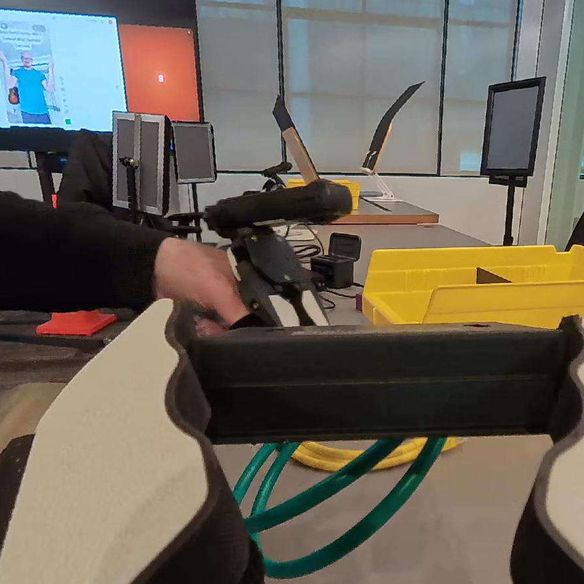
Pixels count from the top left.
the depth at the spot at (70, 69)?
364.4 cm
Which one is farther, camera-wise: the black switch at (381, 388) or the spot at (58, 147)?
The spot at (58, 147)
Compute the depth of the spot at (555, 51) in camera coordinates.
470.0 cm
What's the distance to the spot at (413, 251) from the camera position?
63.9 cm
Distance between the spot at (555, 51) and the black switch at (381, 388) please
561.6 cm
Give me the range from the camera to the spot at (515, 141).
179.9 cm
